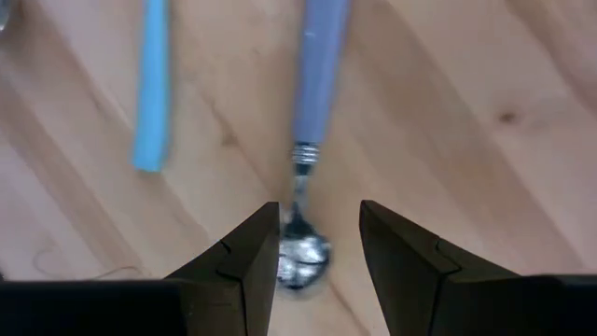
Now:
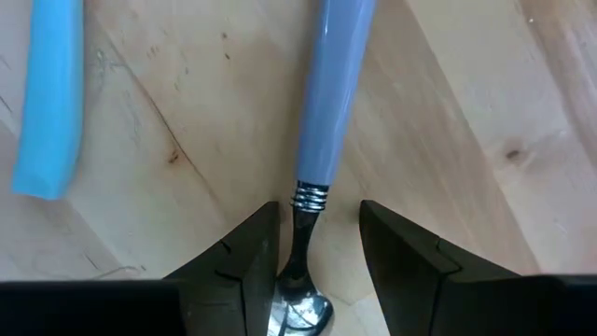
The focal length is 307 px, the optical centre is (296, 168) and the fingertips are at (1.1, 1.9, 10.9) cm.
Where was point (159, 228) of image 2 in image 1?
[219, 193]
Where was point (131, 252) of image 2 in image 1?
[201, 212]
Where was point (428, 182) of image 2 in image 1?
[426, 147]
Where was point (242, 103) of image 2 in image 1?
[269, 96]
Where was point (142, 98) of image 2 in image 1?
[203, 103]
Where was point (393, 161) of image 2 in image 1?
[392, 130]
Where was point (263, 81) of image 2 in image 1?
[282, 79]
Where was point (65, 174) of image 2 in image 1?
[161, 153]
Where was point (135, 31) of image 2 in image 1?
[199, 56]
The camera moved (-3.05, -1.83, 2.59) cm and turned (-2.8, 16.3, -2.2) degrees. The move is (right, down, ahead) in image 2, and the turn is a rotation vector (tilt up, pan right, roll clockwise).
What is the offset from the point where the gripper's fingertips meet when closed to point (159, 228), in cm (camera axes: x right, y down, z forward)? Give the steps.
In image 1: (219, 193)
Lens distortion: small
Without the rotation = (219, 193) rotated by (2.8, -16.3, 2.2) degrees = (116, 175)
Disparity in y = 175 - 228 = -53 px
Pixels from centre = 175 - 168 = 7 px
Depth = (focal length * move down - pixels from centre * move ahead) / disparity = (307 * (-1.83) - 7 * 2.59) / (-53) = (-561.81 - 18.13) / (-53) = -579.94 / (-53) = 10.9 cm
Right of the camera = (x - centre x) * depth / focal length = (159 - 296) * 10.9 / 307 = -4.9 cm
Down from the camera = (y - centre y) * depth / focal length = (228 - 168) * 10.9 / 307 = 2.1 cm
From the fingertips = (right, down, depth) - fingertips = (-4.9, 2.1, 10.9) - (1.1, 1.9, 10.9) = (-6.0, 0.2, 0.0) cm
If I closed now, would that point be between the fingertips? no
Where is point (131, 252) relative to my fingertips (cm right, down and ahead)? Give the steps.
In image 1: (201, 212)
Lens distortion: small
Without the rotation = (201, 212) rotated by (2.8, -16.3, 2.2) degrees = (92, 196)
Disparity in y = 196 - 252 = -56 px
Pixels from centre = 196 - 168 = 28 px
Depth = (focal length * move down - pixels from centre * move ahead) / disparity = (307 * (-1.83) - 28 * 2.59) / (-56) = (-561.81 - 72.52) / (-56) = -634.33 / (-56) = 11.3 cm
Right of the camera = (x - centre x) * depth / focal length = (131 - 296) * 11.3 / 307 = -6.1 cm
Down from the camera = (y - centre y) * depth / focal length = (252 - 168) * 11.3 / 307 = 3.1 cm
From the fingertips = (right, down, depth) - fingertips = (-6.1, 3.1, 11.3) - (1.1, 1.9, 10.9) = (-7.2, 1.2, 0.4) cm
If I closed now, would that point be between the fingertips? no
